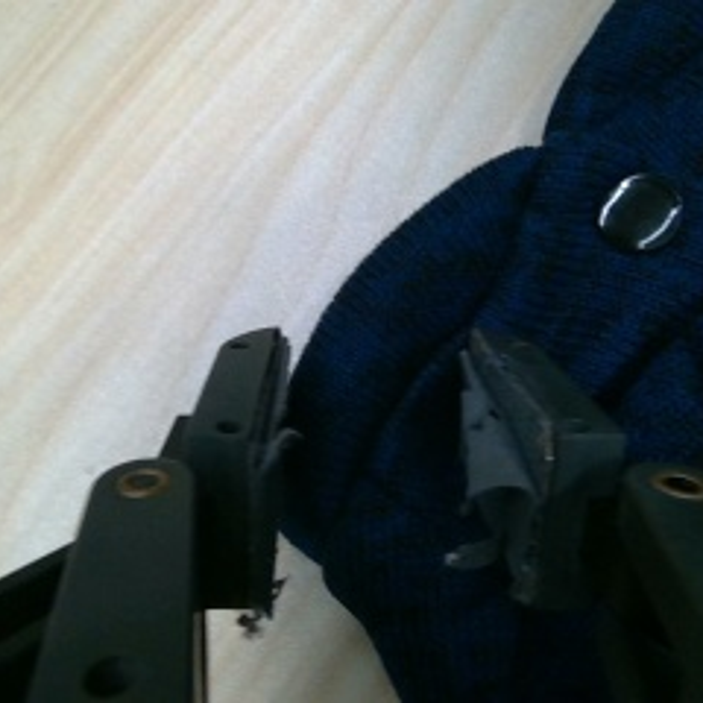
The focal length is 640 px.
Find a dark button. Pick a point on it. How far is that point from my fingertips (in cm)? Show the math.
Where the fingertips would meet: at (376, 393), depth ≈ 11.4 cm
Dark button: at (640, 212), depth ≈ 9.6 cm
Ahead = object depth − fingertip depth = 9.6 − 11.4 = -1.8 cm
Right of the fingertips ≈ 3.8 cm
Down from the fingertips ≈ -2.9 cm
Distance = √(ahead² + right² + down²) = √((-1.8)² + 3.8² + (-2.9)²) = 5.1 cm
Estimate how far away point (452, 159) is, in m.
0.13
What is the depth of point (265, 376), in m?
0.09
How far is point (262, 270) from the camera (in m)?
0.14
